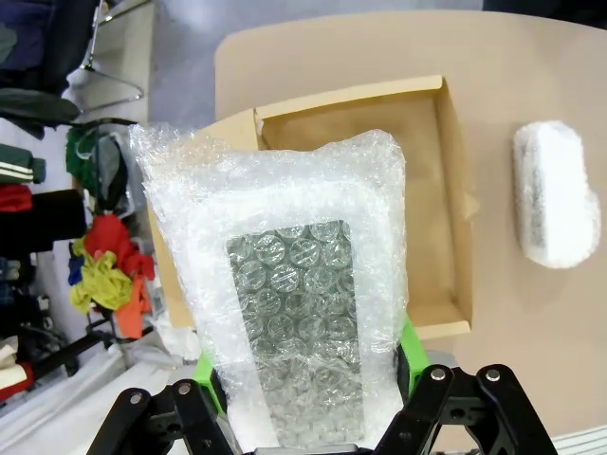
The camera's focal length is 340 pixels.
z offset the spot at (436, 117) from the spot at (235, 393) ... 24 centimetres.
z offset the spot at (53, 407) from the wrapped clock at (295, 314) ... 95 centimetres.
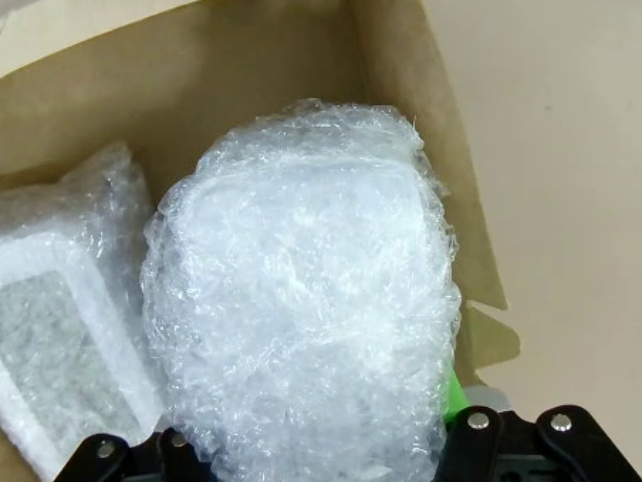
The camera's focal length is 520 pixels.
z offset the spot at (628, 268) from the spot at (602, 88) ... 3 centimetres.
